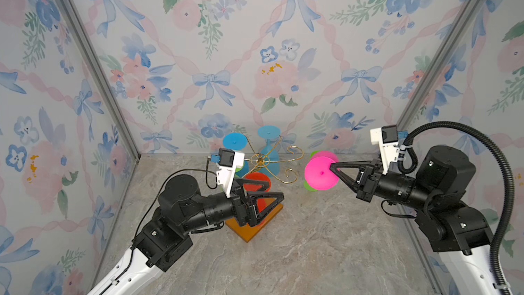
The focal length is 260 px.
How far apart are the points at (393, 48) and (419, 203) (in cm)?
67.0
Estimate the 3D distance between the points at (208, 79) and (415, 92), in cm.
79.7
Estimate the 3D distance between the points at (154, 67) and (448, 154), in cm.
91.8
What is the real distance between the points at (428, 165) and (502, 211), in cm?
11.4
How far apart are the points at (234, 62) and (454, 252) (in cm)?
84.0
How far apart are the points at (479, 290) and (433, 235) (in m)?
0.095
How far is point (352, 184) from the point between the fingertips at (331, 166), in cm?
6.0
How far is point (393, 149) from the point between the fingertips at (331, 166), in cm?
12.3
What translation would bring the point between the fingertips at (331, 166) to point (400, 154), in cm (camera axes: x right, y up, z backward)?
10.9, 1.9, 7.3
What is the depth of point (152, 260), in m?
0.440
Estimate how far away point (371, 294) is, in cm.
84.3
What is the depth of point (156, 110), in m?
1.079
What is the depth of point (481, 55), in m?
0.768
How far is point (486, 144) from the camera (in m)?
0.371
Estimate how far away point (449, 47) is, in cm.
84.9
